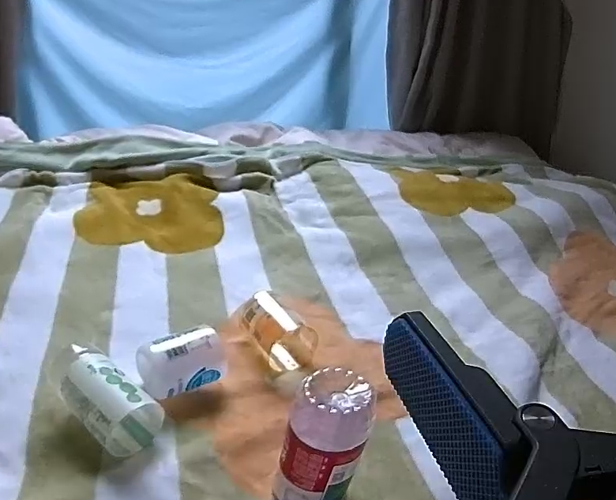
> How long would a straight line from the spot at pixel (299, 234) to the red label at (323, 441) be? No need to be exact.
53 centimeters
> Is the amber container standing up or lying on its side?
Lying on its side
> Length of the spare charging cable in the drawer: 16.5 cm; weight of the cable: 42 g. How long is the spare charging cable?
16.5 cm
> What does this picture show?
Several plastic bottles and containers lie on a striped, floral blanket, with a gripper at the lower right and curtains behind.
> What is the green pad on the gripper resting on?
The gripper's pad is blue, not green, and it isn't clearly resting on anything.
> When you look at this photo, can you tell me which of the two, the spot at pixel (299, 234) or the red label at (323, 441), is positioned farther away from the camera that took it?
the spot at pixel (299, 234)
